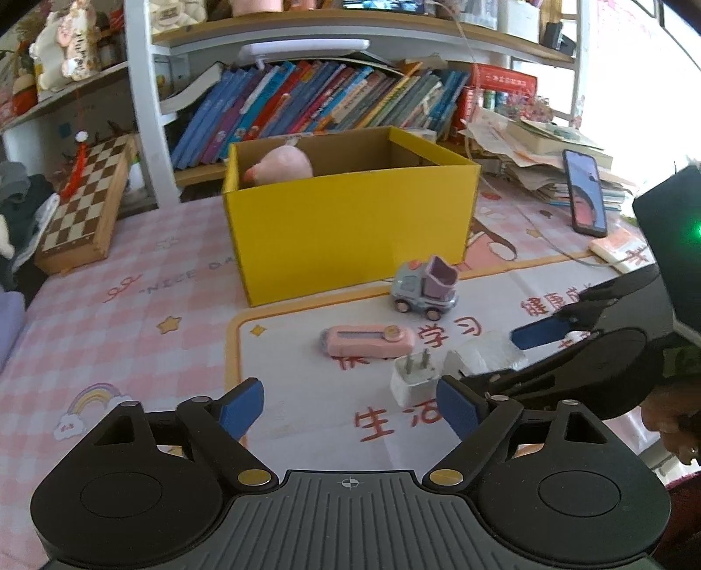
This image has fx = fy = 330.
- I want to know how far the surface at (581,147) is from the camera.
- 45.2 centimeters.
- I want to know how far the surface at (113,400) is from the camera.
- 21.6 centimeters.
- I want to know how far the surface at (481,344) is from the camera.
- 22.9 centimeters.
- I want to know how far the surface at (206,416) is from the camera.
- 8.2 centimeters.
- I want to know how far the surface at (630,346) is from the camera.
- 10.3 centimeters.
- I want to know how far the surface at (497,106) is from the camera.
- 67.2 centimeters.
